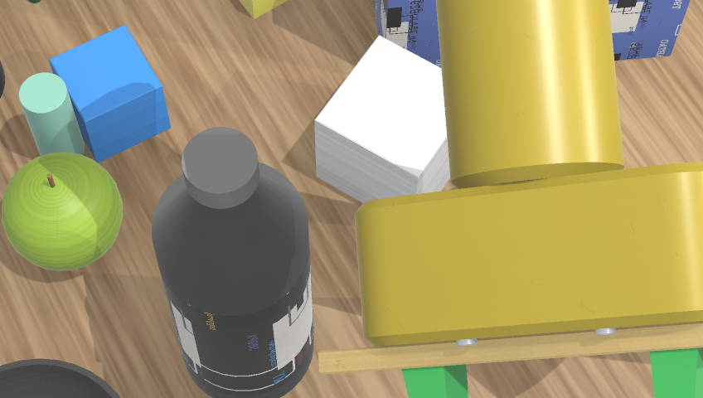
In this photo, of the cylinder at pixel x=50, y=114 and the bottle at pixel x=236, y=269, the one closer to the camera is the bottle.
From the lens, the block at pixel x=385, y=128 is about 737 millimetres away.
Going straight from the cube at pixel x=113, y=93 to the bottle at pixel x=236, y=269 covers 195 millimetres.
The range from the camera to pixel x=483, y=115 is 350 millimetres.
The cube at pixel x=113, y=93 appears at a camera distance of 765 millimetres.
